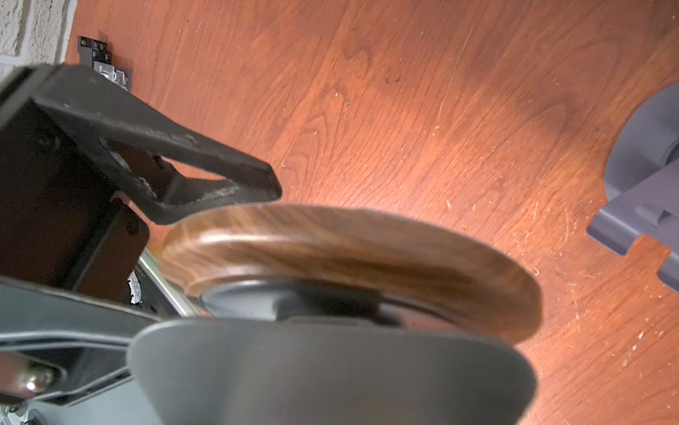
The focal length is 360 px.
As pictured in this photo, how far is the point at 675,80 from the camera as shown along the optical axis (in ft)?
0.669

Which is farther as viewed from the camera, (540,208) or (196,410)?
(540,208)

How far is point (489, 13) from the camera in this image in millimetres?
240

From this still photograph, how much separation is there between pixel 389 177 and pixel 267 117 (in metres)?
0.125

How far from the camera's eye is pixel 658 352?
0.716 feet

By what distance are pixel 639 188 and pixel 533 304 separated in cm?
13.9

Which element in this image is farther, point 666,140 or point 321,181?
point 321,181

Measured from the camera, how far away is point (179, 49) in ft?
1.208

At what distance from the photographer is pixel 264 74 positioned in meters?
0.324

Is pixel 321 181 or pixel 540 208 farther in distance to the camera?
pixel 321 181

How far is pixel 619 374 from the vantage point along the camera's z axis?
22.8cm

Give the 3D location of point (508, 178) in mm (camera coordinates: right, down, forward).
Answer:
(111, -21, 245)

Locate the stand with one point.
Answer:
[351,260]

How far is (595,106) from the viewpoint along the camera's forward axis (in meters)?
0.220

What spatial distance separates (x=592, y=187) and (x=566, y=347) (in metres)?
0.098

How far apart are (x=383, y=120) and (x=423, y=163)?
43 mm

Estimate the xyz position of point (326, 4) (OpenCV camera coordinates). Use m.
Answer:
(-0.011, -0.150, 0.290)

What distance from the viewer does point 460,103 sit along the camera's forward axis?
0.833 ft
